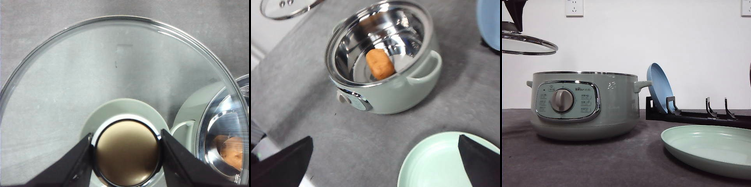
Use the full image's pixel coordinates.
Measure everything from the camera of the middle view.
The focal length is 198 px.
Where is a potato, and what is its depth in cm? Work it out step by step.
Position in the image: (380, 63)
Edge pixels: (369, 68), (389, 58)
Size in pixels = √((389 − 369)² + (68 − 58)²) = 22 px
True size ≈ 4.8 cm
Depth = focal length × true size ÷ size in pixels = 198 × 4.8 ÷ 22 = 43.2 cm
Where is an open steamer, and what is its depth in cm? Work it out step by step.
Position in the image: (391, 96)
Edge pixels: (330, 76), (436, 41)
Size in pixels = √((436 − 330)² + (76 − 41)²) = 112 px
True size ≈ 22.1 cm
Depth = focal length × true size ÷ size in pixels = 198 × 22.1 ÷ 112 = 39.1 cm
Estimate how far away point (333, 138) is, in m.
0.487
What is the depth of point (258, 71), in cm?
75.6
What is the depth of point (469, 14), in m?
0.539
